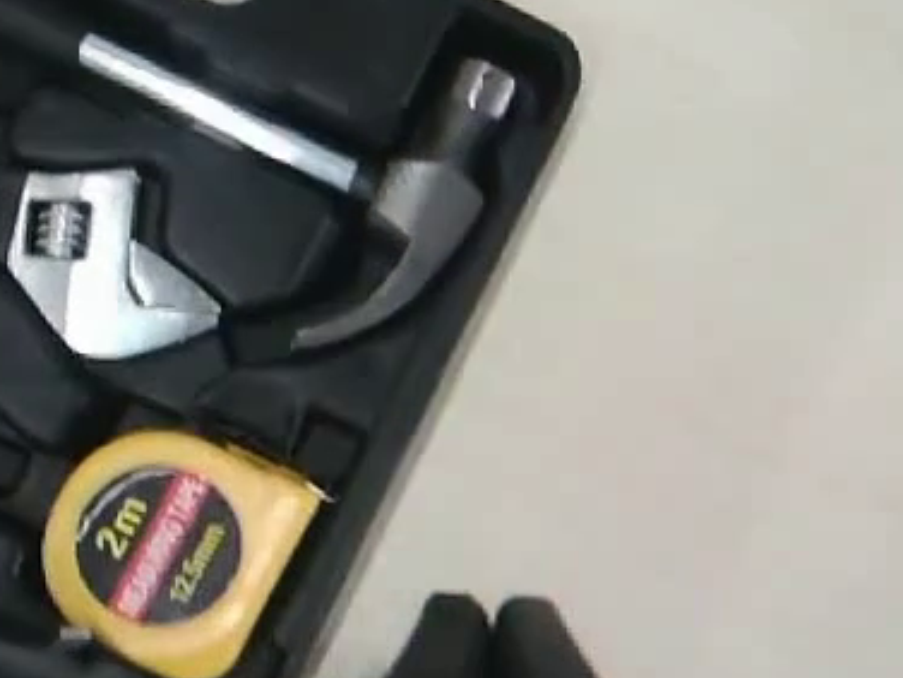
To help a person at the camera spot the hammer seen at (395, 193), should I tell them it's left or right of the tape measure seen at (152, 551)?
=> right
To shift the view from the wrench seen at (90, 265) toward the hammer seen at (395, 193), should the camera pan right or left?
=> right
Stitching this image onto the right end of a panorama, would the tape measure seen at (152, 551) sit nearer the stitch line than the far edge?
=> yes
